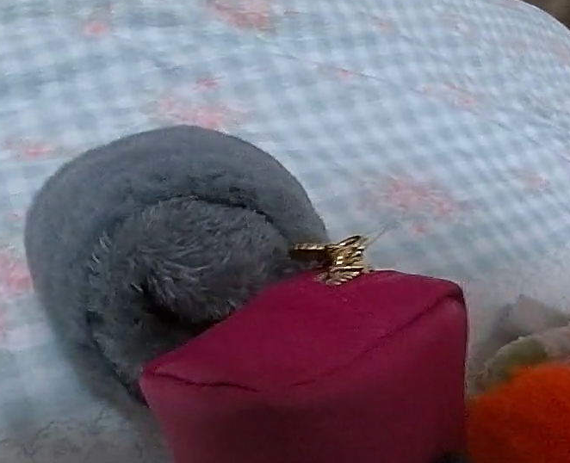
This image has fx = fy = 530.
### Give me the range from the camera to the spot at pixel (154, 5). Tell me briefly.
28.8 cm or so.

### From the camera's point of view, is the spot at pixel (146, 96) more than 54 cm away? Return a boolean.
false

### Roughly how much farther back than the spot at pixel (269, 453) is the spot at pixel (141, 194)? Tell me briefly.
Estimated 4.1 cm.

